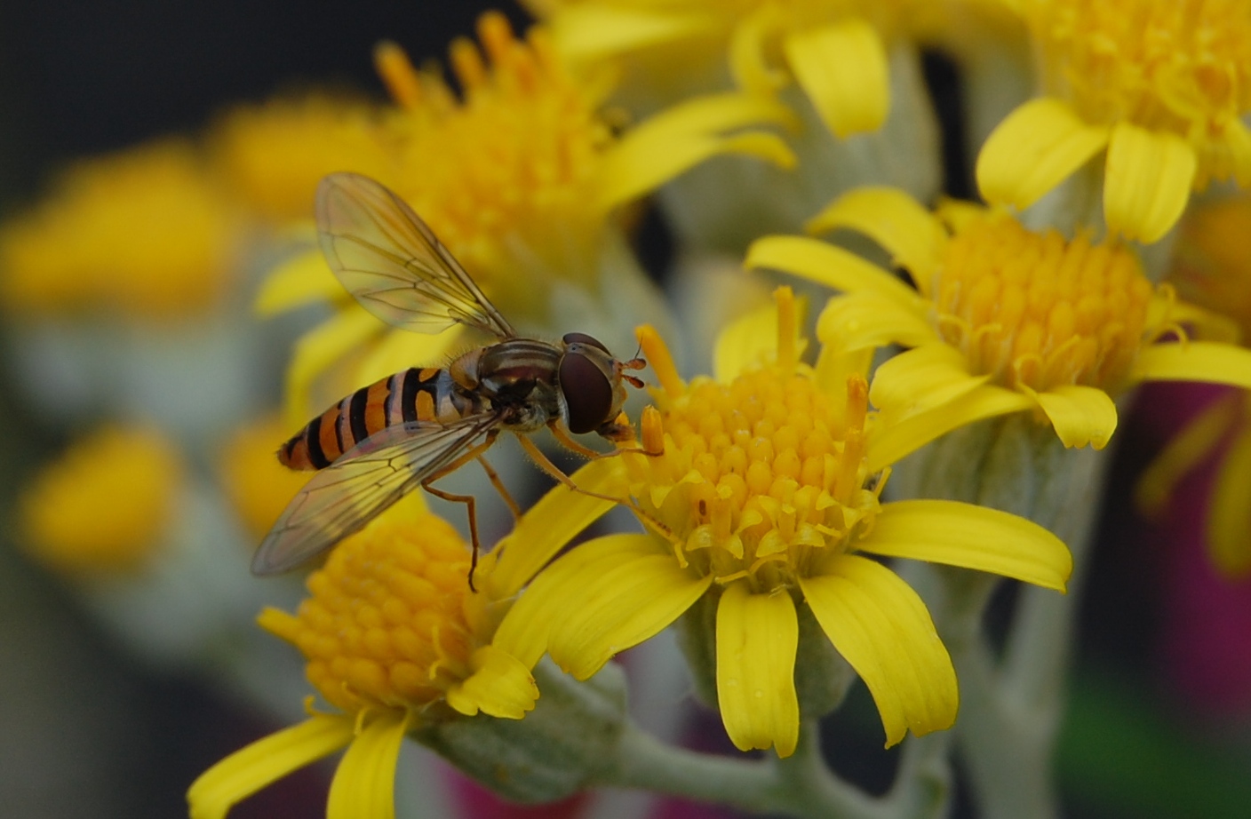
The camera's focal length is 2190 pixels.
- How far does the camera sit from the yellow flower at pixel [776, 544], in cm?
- 5.6 centimetres.
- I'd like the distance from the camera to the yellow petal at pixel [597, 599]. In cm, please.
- 5.5 centimetres.
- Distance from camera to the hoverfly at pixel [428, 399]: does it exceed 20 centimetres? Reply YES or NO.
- NO.
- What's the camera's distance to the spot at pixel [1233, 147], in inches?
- 2.4 inches.
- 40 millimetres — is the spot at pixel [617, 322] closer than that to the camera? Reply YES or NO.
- NO.
